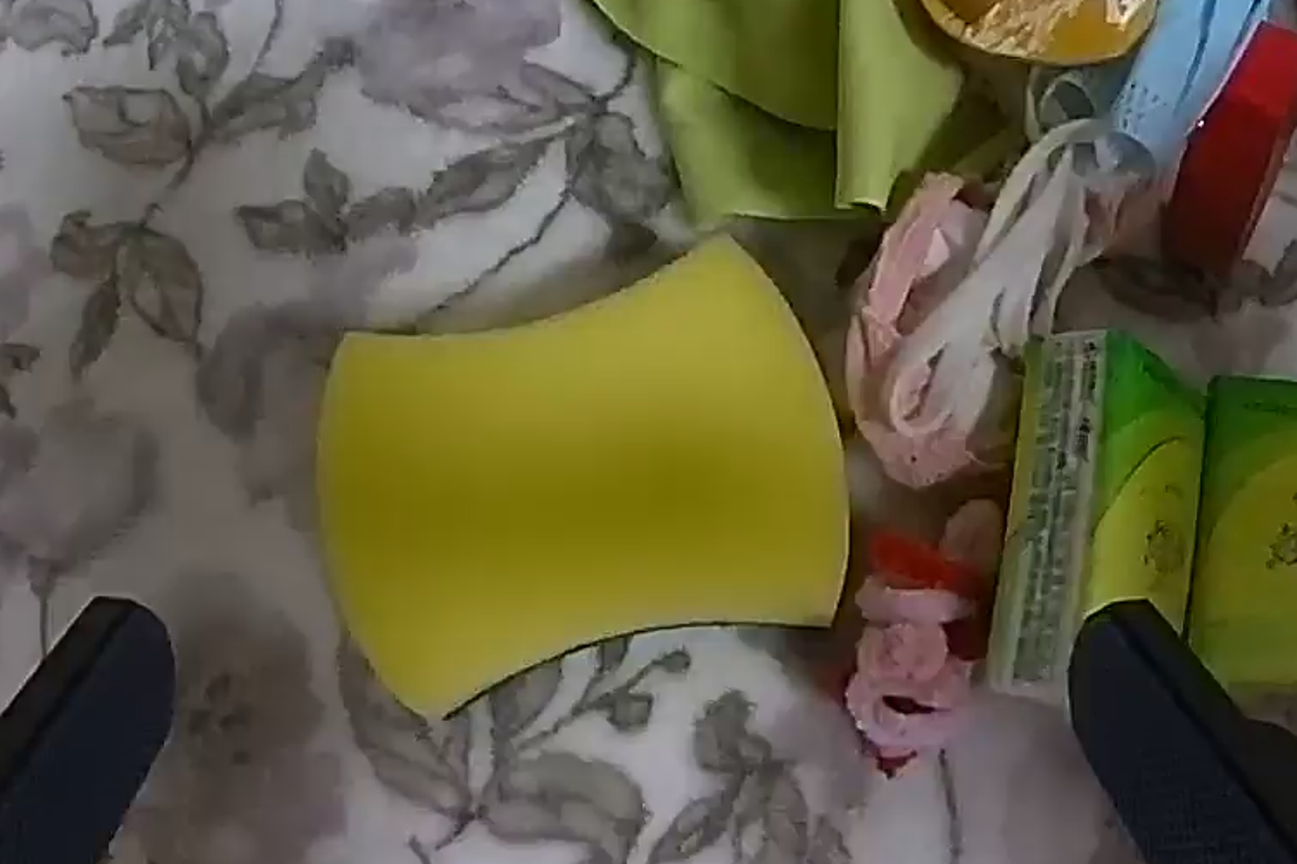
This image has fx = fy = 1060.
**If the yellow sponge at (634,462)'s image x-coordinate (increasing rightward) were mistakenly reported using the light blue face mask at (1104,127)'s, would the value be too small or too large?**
Too large

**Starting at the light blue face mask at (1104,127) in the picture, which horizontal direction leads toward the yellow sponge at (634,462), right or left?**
Left

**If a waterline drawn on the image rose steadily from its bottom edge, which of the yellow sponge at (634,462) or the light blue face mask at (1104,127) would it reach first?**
The yellow sponge

